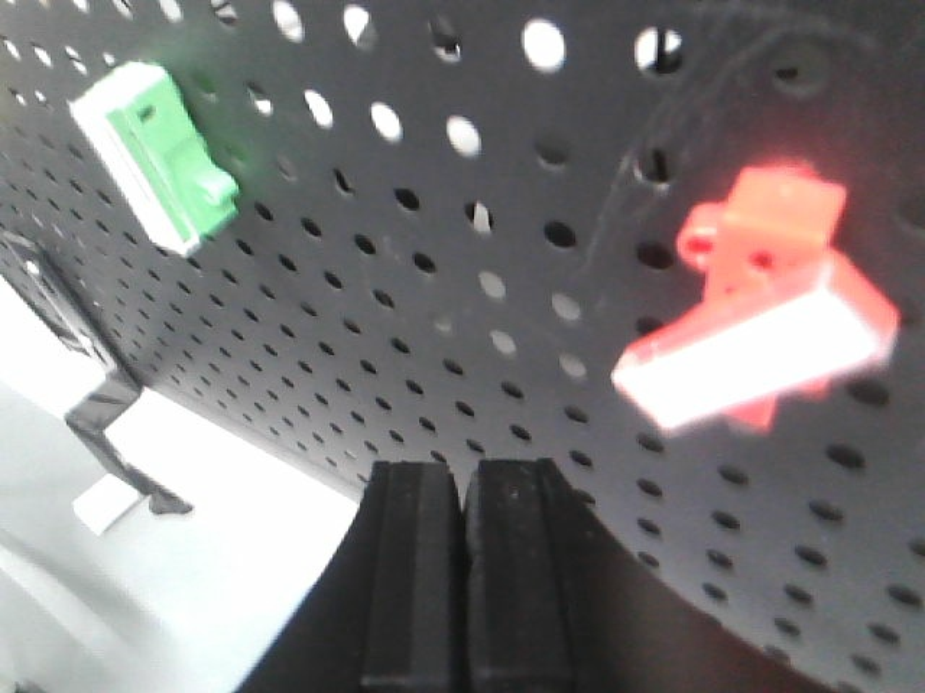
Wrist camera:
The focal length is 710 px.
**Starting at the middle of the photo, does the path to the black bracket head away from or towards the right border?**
away from

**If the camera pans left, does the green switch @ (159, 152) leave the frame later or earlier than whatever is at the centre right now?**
later

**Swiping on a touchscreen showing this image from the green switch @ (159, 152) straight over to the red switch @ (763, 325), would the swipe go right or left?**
right

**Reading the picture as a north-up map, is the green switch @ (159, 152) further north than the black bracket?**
yes

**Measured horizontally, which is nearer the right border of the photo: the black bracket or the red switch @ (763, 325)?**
the red switch

